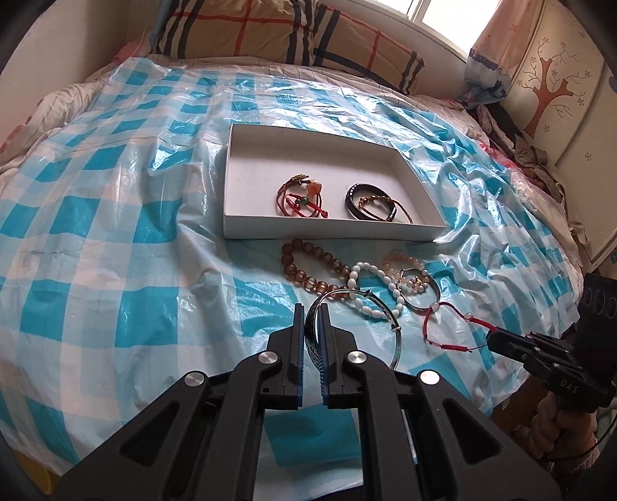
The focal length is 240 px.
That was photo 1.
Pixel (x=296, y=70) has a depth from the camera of 0.667 metres.
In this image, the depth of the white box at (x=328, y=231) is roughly 0.249 metres.
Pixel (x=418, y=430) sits 0.054 metres from the camera.
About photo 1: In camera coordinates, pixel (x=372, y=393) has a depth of 0.062 metres.
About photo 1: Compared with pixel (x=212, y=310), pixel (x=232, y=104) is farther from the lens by 0.264 metres.
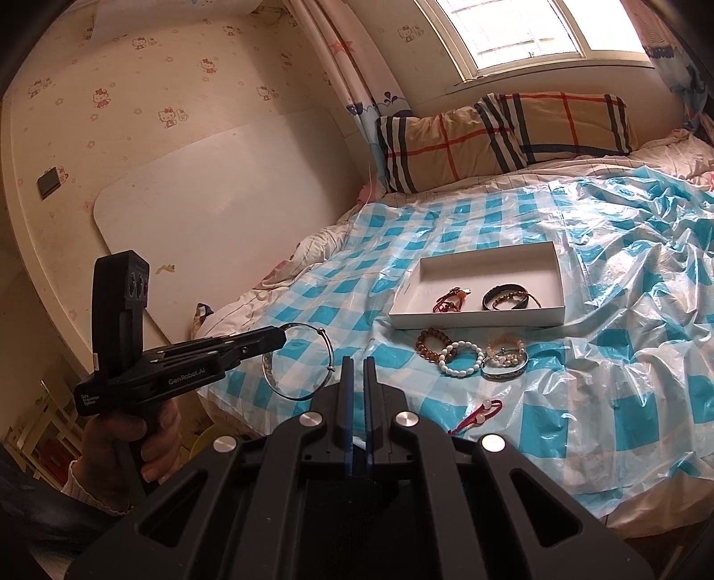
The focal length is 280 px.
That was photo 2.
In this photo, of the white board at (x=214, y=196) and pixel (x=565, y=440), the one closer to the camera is pixel (x=565, y=440).
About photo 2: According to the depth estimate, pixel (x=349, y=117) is 1.302 metres from the camera.
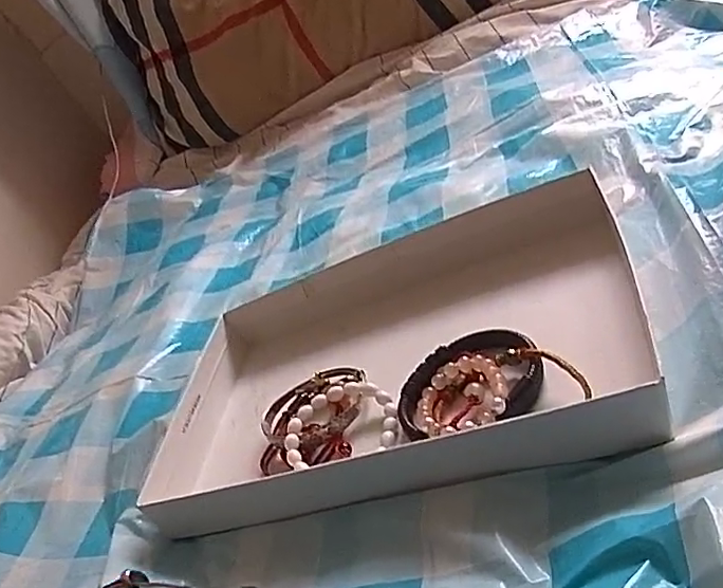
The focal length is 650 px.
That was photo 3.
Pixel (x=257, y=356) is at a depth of 0.480 metres.
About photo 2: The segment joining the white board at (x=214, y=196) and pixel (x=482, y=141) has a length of 1.064 metres.
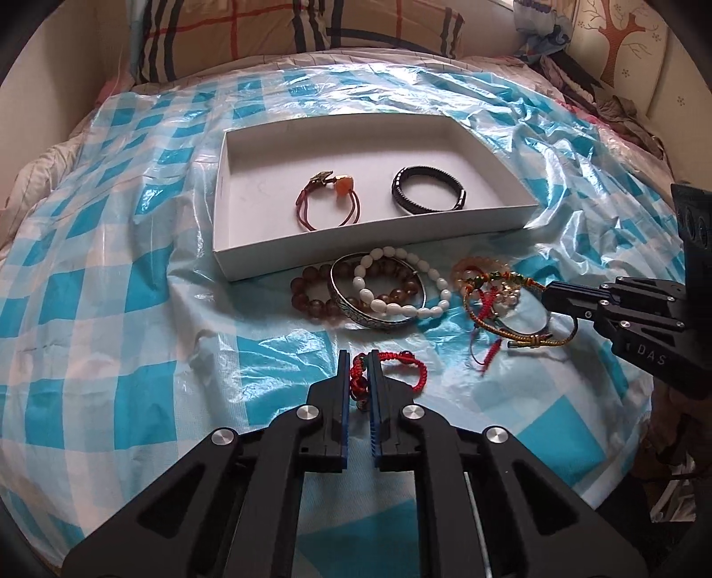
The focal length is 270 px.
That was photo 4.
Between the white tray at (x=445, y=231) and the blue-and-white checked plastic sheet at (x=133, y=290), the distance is 0.268 metres.
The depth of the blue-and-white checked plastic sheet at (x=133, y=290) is 0.177 metres.
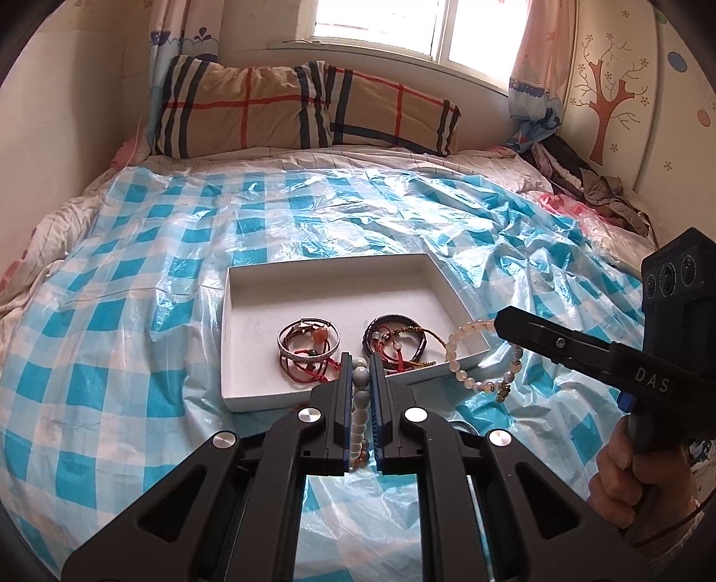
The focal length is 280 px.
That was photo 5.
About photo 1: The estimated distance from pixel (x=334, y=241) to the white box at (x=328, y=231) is 0.019 metres.
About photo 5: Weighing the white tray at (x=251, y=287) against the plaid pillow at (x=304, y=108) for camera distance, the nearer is the white tray.
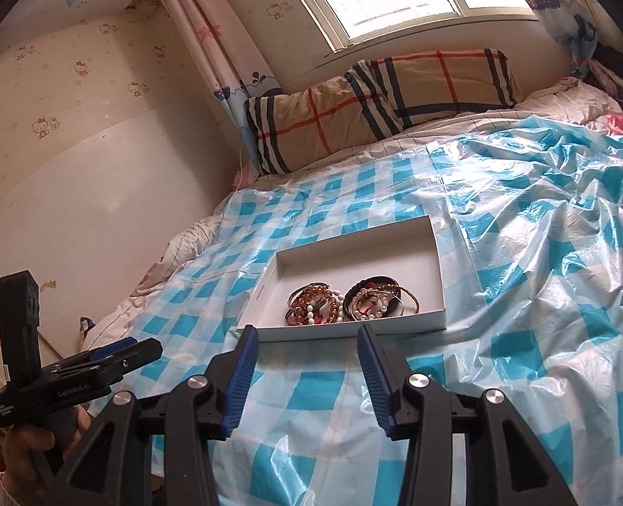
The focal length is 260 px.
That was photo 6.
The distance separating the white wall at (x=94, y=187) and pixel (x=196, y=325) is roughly 0.738 metres.
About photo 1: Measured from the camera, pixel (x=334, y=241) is 0.262 metres away.
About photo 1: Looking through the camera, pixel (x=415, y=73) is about 0.865 metres away.
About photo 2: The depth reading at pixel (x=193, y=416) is 0.763 metres.
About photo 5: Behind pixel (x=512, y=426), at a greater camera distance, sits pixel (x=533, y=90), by 0.621 metres.
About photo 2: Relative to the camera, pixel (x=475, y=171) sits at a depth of 0.964 metres.
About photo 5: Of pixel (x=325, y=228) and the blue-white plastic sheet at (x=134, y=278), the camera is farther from pixel (x=325, y=228).
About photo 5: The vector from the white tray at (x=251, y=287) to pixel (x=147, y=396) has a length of 0.197 metres.
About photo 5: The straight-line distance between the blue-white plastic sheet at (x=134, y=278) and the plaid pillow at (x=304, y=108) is 0.781 metres.
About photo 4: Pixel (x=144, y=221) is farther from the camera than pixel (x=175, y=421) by 0.091 metres.
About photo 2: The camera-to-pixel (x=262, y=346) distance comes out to 0.207 metres.
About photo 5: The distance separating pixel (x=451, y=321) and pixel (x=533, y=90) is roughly 1.354 metres.
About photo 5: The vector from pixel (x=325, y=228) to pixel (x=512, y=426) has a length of 0.437 metres.
